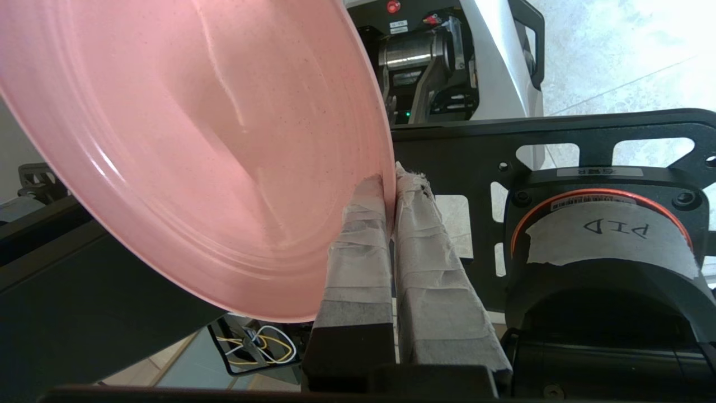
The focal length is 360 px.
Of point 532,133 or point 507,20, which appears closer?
point 532,133

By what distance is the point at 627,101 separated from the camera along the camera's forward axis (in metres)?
0.911

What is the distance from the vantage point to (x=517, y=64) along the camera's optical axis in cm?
75.4

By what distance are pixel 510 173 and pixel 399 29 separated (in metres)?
0.666

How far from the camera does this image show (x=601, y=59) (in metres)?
0.884

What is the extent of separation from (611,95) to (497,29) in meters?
0.421

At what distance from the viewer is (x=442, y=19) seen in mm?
770

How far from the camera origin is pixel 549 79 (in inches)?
37.26

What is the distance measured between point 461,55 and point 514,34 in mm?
113

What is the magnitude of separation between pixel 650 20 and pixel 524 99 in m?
0.360

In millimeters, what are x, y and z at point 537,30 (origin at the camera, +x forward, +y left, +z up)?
(720, -359, 351)

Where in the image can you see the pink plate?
(196, 146)

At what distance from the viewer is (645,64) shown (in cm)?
85.9

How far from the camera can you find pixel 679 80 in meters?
0.851

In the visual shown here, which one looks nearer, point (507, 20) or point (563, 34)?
point (507, 20)

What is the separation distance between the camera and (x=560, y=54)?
907 mm

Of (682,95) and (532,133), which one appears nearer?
(532,133)

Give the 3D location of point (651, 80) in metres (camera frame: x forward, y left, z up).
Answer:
(0.869, -0.712, 0.301)
